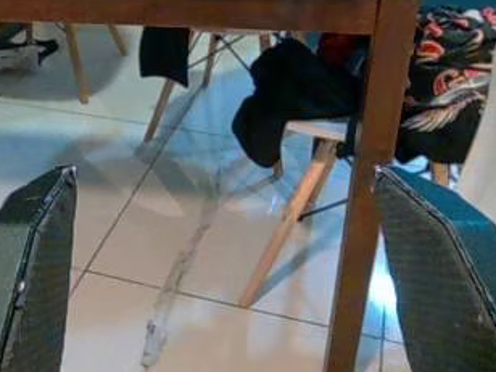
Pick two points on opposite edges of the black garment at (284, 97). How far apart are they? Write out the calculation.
Real size: about 17.3 cm
Endpoints: (233, 131), (328, 70)
Size in pixels = sqrt((328 - 233)^2 + (131 - 70)^2) = 113 px
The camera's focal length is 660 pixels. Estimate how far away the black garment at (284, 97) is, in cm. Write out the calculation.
Depth = focal length * real size / size in pixels = 660 * 17.3 / 113 = 101.0 cm
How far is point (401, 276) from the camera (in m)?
0.102
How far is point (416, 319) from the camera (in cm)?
9.5
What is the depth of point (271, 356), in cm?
108.7
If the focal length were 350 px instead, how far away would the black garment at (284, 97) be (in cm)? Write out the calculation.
Depth = focal length * real size / size in pixels = 350 * 17.3 / 113 = 53.6 cm
